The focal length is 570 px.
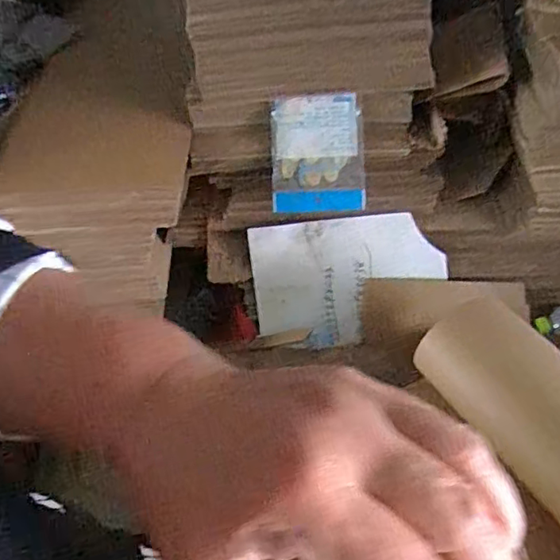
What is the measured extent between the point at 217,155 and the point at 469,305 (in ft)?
1.457

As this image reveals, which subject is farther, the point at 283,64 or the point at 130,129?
the point at 130,129

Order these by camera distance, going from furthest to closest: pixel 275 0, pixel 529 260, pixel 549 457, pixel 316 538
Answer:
pixel 529 260 → pixel 275 0 → pixel 549 457 → pixel 316 538

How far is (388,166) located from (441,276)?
203 mm

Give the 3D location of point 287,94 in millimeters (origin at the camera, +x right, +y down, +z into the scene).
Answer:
(12, -277, 852)

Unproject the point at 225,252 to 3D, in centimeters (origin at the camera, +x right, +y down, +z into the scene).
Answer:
(-9.3, -4.8, 97.3)

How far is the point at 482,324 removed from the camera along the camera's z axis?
74.4 cm

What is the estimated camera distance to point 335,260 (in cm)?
95.1

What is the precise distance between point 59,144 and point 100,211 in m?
0.258

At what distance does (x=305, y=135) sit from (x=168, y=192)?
224 millimetres

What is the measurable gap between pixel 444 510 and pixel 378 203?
79.5cm

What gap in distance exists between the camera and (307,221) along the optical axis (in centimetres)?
92.9

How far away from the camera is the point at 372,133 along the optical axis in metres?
0.871

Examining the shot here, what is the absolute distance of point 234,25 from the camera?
2.615 feet

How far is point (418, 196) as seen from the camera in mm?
930

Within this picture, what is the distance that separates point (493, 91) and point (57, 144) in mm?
717

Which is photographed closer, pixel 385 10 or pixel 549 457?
pixel 549 457

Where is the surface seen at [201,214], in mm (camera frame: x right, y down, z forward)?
(-133, -110, 967)

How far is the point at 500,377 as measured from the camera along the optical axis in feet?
2.353

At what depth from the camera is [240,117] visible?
2.864ft

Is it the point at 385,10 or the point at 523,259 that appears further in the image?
the point at 523,259

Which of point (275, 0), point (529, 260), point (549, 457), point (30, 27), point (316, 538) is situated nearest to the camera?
point (316, 538)

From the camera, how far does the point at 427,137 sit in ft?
2.843
